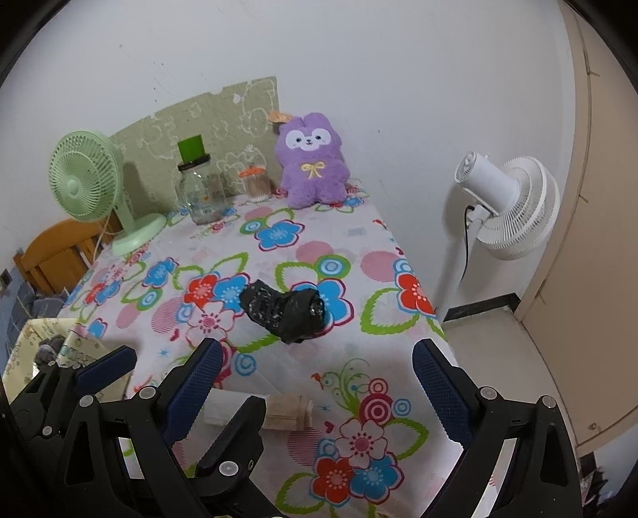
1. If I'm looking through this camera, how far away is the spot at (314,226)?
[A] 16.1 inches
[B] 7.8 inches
A
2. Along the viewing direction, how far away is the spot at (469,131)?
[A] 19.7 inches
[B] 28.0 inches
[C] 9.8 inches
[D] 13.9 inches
A
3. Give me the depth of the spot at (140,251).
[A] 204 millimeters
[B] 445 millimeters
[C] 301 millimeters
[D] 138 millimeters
B
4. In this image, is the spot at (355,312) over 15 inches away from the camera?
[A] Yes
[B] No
B
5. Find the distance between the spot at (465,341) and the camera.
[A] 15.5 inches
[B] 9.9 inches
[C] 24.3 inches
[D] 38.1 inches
D
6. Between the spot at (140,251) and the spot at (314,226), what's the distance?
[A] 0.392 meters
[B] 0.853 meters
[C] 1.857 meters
A
